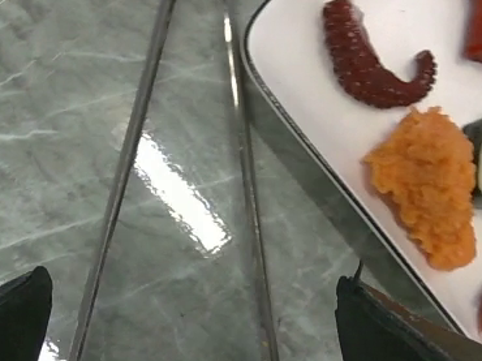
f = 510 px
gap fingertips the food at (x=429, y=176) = 11.6 centimetres.
